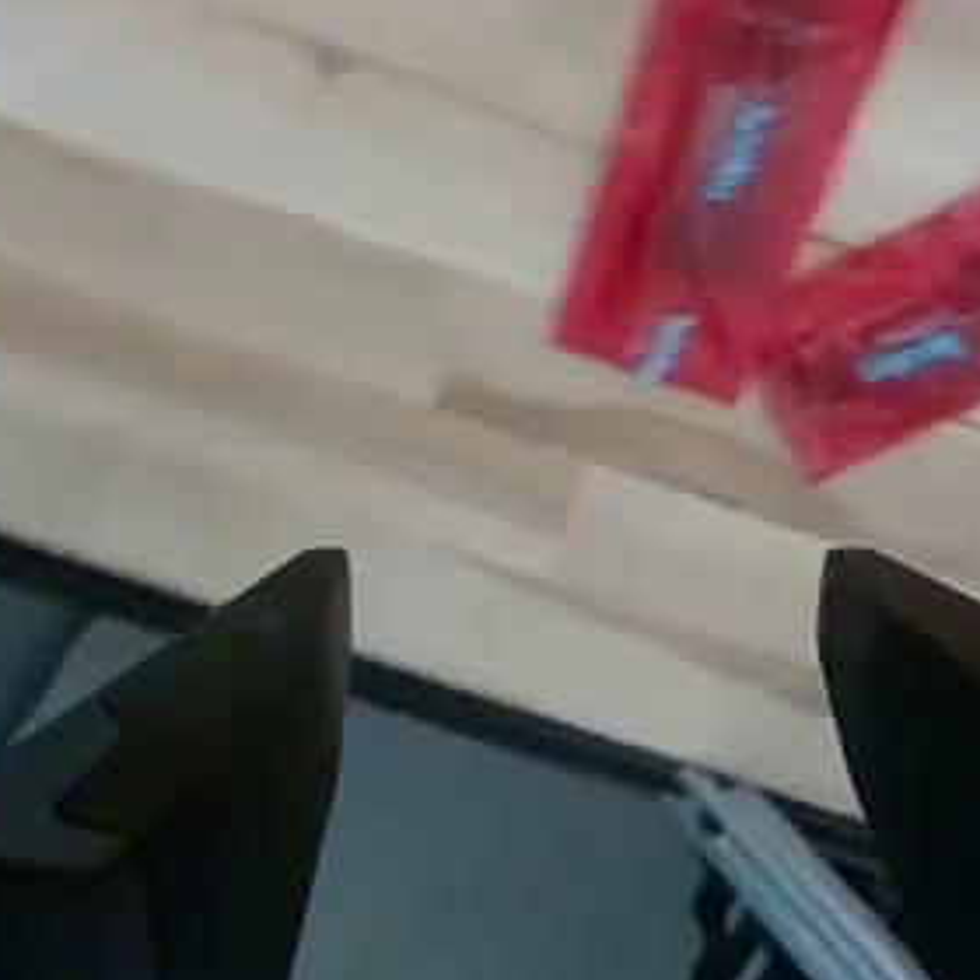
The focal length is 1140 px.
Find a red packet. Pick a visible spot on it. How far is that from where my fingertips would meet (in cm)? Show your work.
Where the fingertips would meet: pixel (613, 616), depth ≈ 10.9 cm
Red packet: pixel (771, 19), depth ≈ 27.0 cm
Forward = object depth − fingertip depth = 27.0 − 10.9 = 16.1 cm
Right of the fingertips ≈ 5.3 cm
Down from the fingertips ≈ -11.4 cm
Distance = √(forward² + right² + down²) = √(16.1² + 5.3² + (-11.4)²) = 20.4 cm
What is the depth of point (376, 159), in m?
0.304
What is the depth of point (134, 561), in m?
0.389
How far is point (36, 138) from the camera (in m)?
0.316
